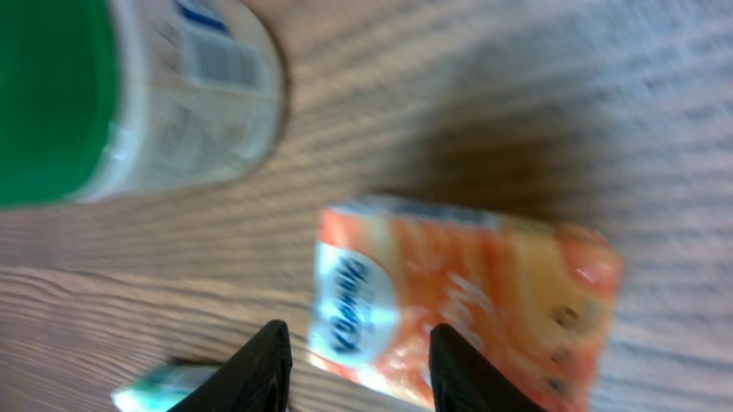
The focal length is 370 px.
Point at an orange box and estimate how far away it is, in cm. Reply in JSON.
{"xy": [481, 299], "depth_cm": 9.0}
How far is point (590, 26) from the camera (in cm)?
9.4
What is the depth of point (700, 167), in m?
0.090
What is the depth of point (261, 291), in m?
0.155
